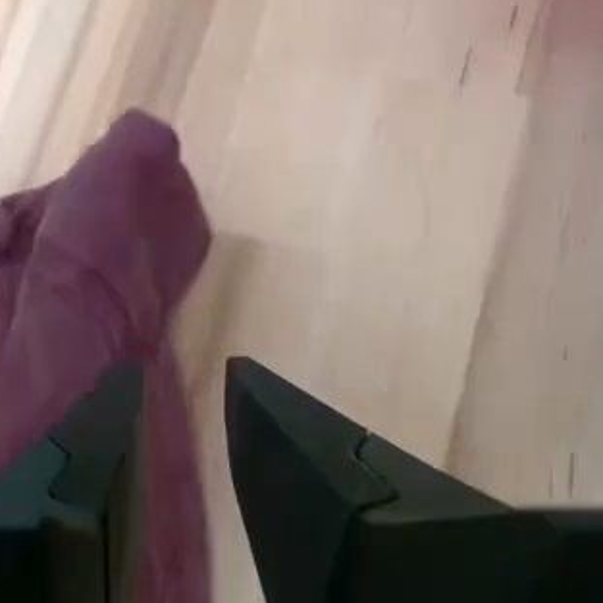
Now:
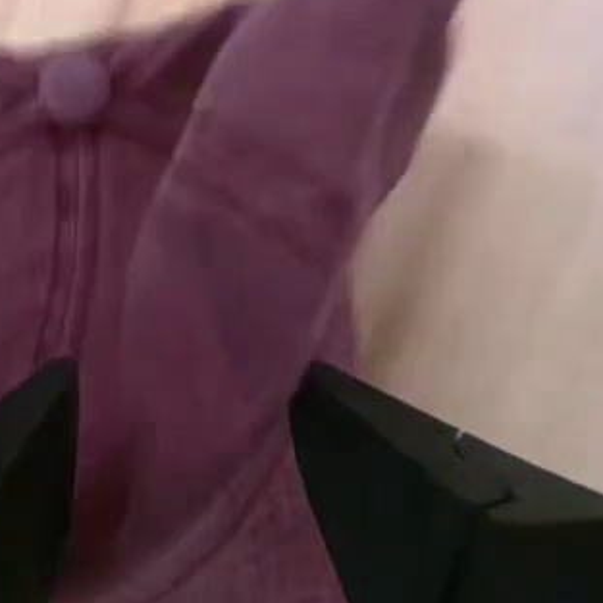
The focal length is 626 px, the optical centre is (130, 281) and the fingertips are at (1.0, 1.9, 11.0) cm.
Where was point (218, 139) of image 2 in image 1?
[50, 255]
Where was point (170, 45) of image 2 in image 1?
[48, 197]
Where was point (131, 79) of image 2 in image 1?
[27, 220]
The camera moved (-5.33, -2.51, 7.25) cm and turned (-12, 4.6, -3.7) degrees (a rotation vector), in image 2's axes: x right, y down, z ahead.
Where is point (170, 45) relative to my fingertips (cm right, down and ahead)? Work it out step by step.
In image 1: (48, 197)
Lens distortion: small
Without the rotation = (48, 197) rotated by (12, -4.6, 3.7) degrees = (1, 48)
Parallax in x = 1 − 170 = -169 px
Pixels from centre = 1 − 130 = -129 px
Depth = (focal length × move right − pixels from centre × move ahead) ÷ parallax = (626 × (-5.33) − (-129) × 7.25) ÷ (-169) = (-3336.58 − (-935.25)) ÷ (-169) = -2401.33 ÷ (-169) = 14.2 cm
Right of the camera = (x − centre x) × depth ÷ focal length = (170 − 130) × 14.2 ÷ 626 = 0.9 cm
Down from the camera = (y − centre y) × depth ÷ focal length = (45 − 281) × 14.2 ÷ 626 = -5.4 cm
Offset = (right, down, depth) − fingertips = (0.9, -5.4, 14.2) − (1.0, 1.9, 11.0) = (-0.1, -7.3, 3.2) cm
If I closed now, would that point be between the fingertips? no
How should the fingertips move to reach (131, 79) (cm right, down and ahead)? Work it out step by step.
In image 1: (27, 220)
Lens distortion: small
Without the rotation = (27, 220) rotated by (12, -4.6, 3.7) degrees = (-23, 72)
Parallax in x = -23 − 131 = -154 px
Pixels from centre = -23 − 130 = -153 px
Depth = (focal length × move right − pixels from centre × move ahead) ÷ parallax = (626 × (-5.33) − (-153) × 7.25) ÷ (-154) = (-3336.58 − (-1109.25)) ÷ (-154) = -2227.33 ÷ (-154) = 14.5 cm
Right of the camera = (x − centre x) × depth ÷ focal length = (131 − 130) × 14.5 ÷ 626 = 0.0 cm
Down from the camera = (y − centre y) × depth ÷ focal length = (79 − 281) × 14.5 ÷ 626 = -4.7 cm
Offset = (right, down, depth) − fingertips = (0.0, -4.7, 14.5) − (1.0, 1.9, 11.0) = (-1.0, -6.6, 3.5) cm
If I closed now, would that point be between the fingertips? no
